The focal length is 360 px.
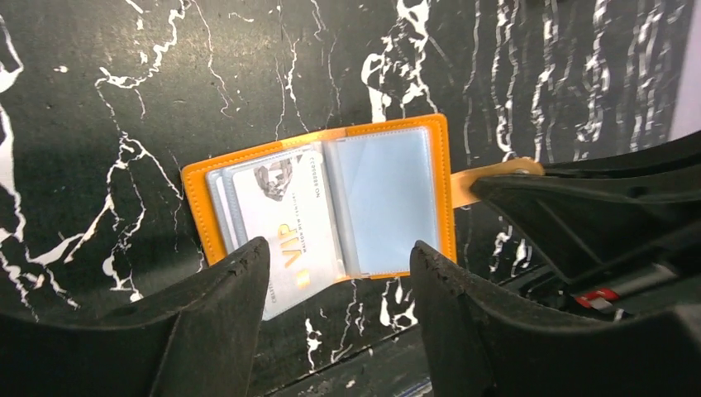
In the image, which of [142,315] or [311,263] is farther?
[311,263]

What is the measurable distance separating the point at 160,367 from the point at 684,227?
21.3 centimetres

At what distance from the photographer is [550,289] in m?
0.394

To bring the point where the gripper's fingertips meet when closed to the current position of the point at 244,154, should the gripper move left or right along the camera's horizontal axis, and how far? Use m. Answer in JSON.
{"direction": "left", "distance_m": 0.052}

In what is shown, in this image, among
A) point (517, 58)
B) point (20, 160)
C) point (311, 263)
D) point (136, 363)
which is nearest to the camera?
point (136, 363)

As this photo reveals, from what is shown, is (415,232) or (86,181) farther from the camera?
(415,232)

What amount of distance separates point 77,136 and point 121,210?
0.126ft

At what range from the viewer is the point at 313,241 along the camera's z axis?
21.6 centimetres

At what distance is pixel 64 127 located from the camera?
155 millimetres

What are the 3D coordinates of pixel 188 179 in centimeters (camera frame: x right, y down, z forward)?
(-8.0, -1.1, 18.2)

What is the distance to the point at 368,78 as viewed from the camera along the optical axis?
0.231 metres

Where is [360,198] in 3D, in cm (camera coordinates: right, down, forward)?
(1.0, -0.2, 21.8)

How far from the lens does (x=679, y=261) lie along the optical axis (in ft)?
0.551

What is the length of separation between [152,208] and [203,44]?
3.42 inches

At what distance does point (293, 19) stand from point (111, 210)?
13.8 cm

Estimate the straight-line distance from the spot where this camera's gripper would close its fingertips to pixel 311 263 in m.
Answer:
0.073

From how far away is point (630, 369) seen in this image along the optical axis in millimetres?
40

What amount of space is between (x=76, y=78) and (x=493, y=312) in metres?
0.185

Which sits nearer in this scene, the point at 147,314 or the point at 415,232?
the point at 147,314

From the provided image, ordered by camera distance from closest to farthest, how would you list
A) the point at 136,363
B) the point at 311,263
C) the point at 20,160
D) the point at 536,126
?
1. the point at 136,363
2. the point at 20,160
3. the point at 311,263
4. the point at 536,126

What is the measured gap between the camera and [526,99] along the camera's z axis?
323 millimetres

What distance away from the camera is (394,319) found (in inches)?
11.45

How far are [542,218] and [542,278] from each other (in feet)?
0.768

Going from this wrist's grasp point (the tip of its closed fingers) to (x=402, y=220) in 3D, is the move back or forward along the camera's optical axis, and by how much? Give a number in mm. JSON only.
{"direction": "forward", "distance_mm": 70}

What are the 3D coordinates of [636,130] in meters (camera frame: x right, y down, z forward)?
(0.377, -0.093, 0.456)

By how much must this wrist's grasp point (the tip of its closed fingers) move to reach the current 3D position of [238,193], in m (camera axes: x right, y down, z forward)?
(-0.053, -0.022, 0.038)

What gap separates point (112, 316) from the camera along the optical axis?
7.0cm
